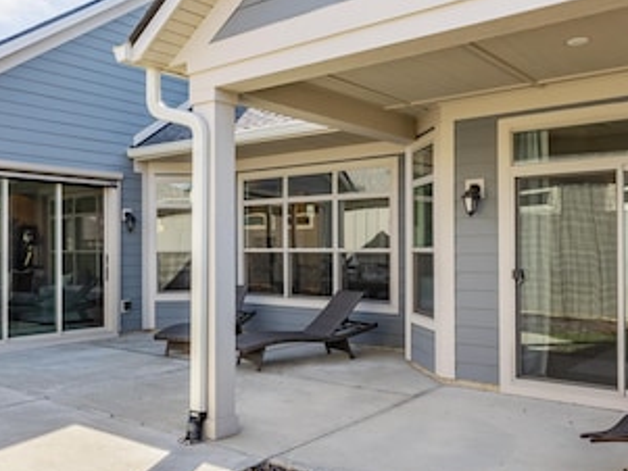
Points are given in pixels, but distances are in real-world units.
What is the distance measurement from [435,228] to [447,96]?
134cm

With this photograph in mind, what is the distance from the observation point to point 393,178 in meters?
8.38

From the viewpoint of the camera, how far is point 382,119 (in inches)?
265

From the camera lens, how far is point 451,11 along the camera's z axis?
3504 millimetres

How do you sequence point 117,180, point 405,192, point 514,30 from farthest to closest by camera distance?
point 117,180
point 405,192
point 514,30

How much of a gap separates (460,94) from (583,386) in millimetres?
2902

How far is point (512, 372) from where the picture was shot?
6143 millimetres

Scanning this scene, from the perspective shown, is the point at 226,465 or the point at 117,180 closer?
the point at 226,465

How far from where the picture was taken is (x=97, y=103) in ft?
30.4

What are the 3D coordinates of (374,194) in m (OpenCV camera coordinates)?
(0.79, -0.55, 8.54)

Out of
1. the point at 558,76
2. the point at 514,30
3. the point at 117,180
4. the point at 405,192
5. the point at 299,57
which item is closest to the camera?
the point at 514,30

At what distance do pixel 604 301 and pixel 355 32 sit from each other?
3.47 m

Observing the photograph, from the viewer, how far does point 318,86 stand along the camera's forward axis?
5535 millimetres

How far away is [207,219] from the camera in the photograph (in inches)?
183

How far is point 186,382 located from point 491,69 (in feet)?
13.5

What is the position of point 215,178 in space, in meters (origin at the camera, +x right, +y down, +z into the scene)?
(-0.74, -0.43, 4.62)

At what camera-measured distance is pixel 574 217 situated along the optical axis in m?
5.91

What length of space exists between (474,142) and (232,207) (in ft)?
9.26

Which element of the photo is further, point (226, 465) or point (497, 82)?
point (497, 82)

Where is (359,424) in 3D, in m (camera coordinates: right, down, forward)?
(0.35, 1.51, 5.06)

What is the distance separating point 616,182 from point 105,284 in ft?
22.9

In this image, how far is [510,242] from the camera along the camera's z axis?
20.2 feet

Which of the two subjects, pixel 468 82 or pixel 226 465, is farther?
pixel 468 82
